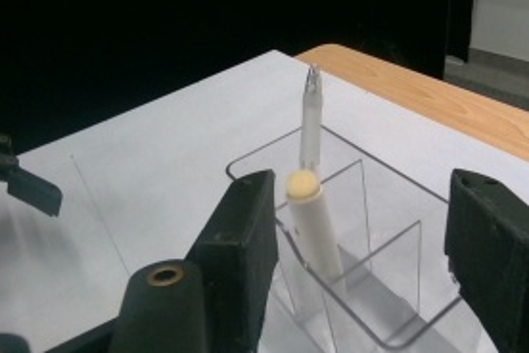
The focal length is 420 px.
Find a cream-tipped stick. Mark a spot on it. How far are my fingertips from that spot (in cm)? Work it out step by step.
Where the fingertips would meet: pixel (357, 211), depth ≈ 11.2 cm
Cream-tipped stick: pixel (303, 190), depth ≈ 13.0 cm
Ahead = object depth − fingertip depth = 13.0 − 11.2 = 1.8 cm
Right of the fingertips ≈ -1.5 cm
Down from the fingertips ≈ -0.5 cm
Straight-line distance = √(ahead² + right² + down²) = √(1.8² + (-1.5)² + (-0.5)²) = 2.4 cm
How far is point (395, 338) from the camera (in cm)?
23.5
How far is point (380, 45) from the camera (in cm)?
150.3
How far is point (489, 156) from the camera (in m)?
0.36
